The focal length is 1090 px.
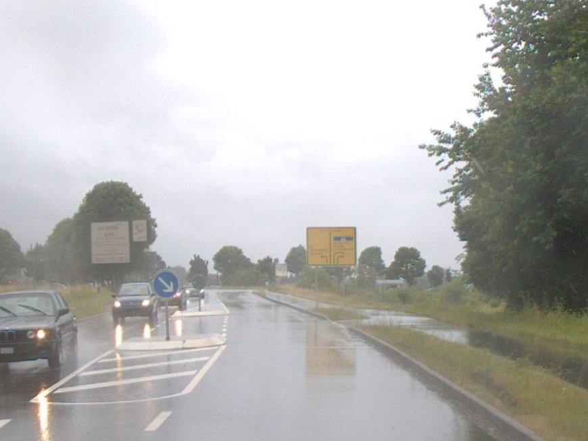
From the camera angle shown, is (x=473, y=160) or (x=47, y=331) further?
(x=473, y=160)

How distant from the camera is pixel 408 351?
20578 millimetres

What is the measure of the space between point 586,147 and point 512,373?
18641 millimetres

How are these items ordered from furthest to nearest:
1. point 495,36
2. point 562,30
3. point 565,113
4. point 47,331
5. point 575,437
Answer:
point 495,36, point 562,30, point 565,113, point 47,331, point 575,437

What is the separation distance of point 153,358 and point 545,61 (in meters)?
18.1

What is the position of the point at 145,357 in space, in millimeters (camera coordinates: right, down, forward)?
(-3303, 2940, 24497)

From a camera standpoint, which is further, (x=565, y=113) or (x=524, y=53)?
(x=524, y=53)

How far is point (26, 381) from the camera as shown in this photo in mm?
20047

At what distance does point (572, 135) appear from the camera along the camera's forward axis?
104 ft

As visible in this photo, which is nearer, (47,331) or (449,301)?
(47,331)

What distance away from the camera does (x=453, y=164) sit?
36.9m

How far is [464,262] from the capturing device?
5672cm

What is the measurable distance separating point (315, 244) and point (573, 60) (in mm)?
42293

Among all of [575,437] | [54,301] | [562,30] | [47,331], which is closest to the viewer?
[575,437]

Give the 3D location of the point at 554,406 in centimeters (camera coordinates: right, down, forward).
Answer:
(280, 190, 1151)

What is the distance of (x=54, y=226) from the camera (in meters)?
24.5

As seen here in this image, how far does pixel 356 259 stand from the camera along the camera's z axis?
78.8 m

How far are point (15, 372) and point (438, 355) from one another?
25.2 ft

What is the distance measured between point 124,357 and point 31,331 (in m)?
2.09

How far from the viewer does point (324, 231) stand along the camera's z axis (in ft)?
259

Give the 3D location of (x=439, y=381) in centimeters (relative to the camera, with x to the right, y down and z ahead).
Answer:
(213, 226, 1586)

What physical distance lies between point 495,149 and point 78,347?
18485 millimetres

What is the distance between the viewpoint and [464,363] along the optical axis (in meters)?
17.5
